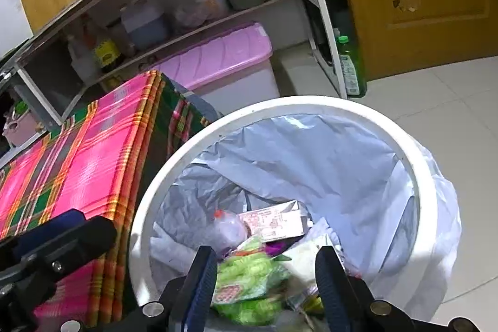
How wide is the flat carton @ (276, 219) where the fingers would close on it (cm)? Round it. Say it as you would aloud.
four centimetres
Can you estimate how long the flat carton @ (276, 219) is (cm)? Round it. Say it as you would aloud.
six centimetres
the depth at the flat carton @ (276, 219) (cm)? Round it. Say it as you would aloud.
thirty centimetres
